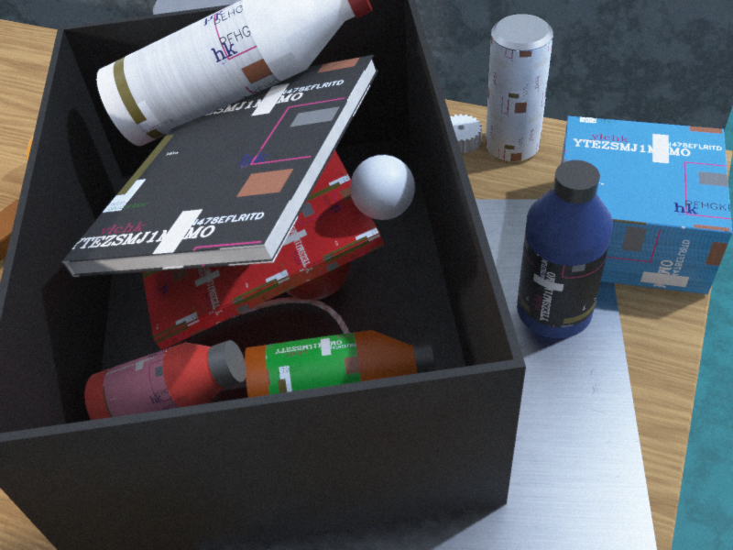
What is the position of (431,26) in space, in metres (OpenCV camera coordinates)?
(0.087, -0.335, 1.095)

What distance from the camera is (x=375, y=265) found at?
71.0 cm

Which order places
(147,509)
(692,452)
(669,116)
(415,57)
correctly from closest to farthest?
(147,509)
(415,57)
(669,116)
(692,452)

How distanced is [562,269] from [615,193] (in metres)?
0.10

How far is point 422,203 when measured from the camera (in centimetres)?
75.6

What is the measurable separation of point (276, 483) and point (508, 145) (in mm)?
416

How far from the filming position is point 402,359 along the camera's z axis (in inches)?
23.01

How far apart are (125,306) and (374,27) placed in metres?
0.33

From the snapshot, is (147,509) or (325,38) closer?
(147,509)

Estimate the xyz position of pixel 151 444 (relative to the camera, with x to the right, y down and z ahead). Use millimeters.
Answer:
(-118, 93, 446)

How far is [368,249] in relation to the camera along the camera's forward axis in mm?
600

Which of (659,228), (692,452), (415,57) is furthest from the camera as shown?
(692,452)

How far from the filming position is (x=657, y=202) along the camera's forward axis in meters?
0.64

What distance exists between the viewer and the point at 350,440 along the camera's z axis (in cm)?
47.0

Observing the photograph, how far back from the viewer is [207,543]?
0.55 m

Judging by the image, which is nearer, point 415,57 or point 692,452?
point 415,57

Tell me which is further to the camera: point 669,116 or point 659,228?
point 669,116

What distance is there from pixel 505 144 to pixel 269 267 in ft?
0.95

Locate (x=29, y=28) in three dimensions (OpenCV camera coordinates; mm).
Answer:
(-419, -306, 1010)

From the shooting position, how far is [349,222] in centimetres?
61.1

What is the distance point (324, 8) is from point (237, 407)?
1.080ft

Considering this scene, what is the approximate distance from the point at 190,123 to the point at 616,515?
43.3 cm

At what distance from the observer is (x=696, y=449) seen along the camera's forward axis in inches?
59.66
